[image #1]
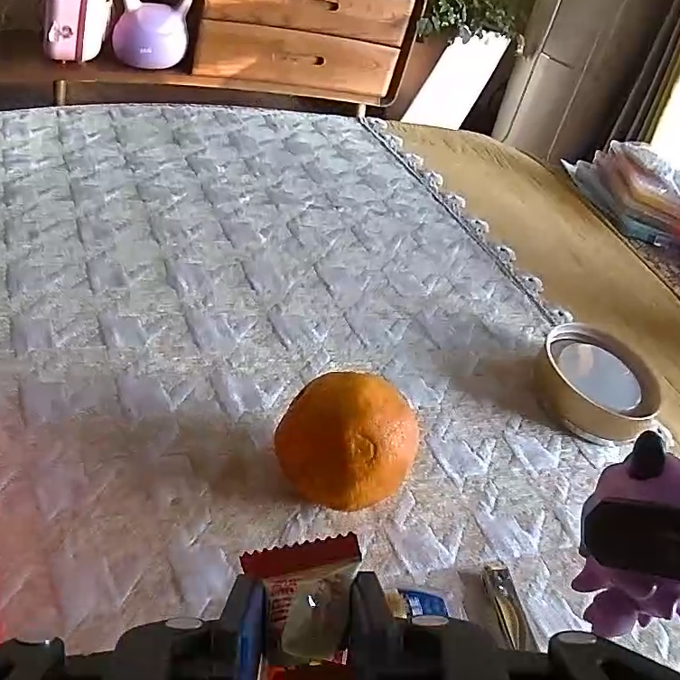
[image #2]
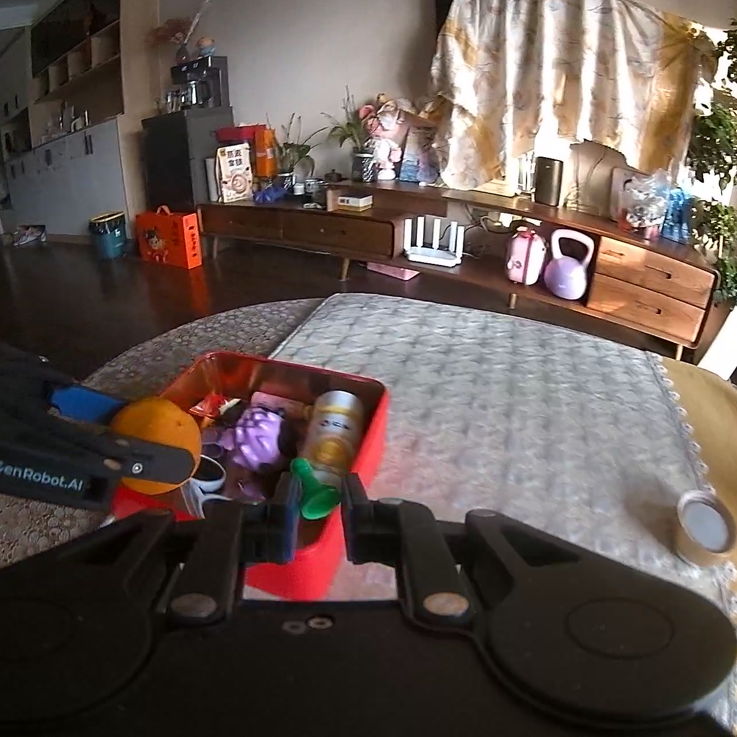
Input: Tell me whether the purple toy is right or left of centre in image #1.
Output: right
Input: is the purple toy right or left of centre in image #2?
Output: left
